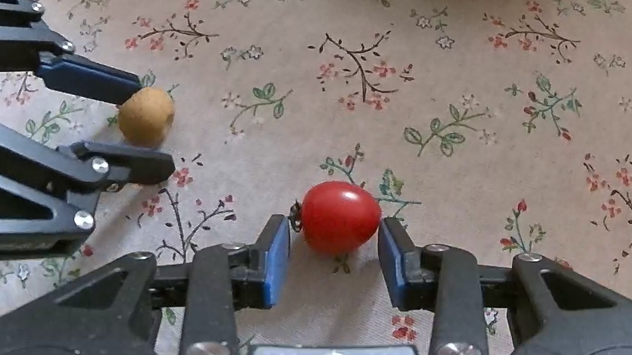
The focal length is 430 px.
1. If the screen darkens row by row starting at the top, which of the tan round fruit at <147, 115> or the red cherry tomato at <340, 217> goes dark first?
the tan round fruit
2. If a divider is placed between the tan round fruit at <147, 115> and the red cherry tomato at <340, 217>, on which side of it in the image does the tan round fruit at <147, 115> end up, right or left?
left
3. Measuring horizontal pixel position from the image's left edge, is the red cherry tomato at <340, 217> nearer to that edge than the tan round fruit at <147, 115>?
no
